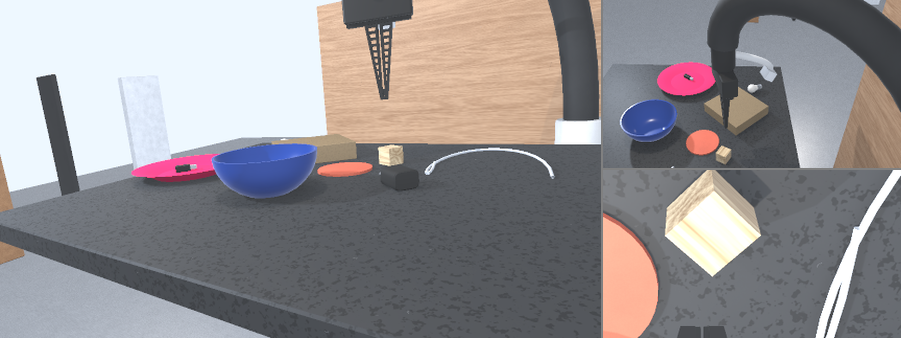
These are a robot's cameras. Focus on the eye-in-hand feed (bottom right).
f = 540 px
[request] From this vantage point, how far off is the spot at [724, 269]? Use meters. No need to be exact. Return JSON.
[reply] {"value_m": 0.27}
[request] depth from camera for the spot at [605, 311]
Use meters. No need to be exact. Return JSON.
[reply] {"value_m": 0.27}
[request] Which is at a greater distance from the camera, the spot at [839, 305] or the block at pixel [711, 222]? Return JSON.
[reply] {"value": "spot at [839, 305]"}
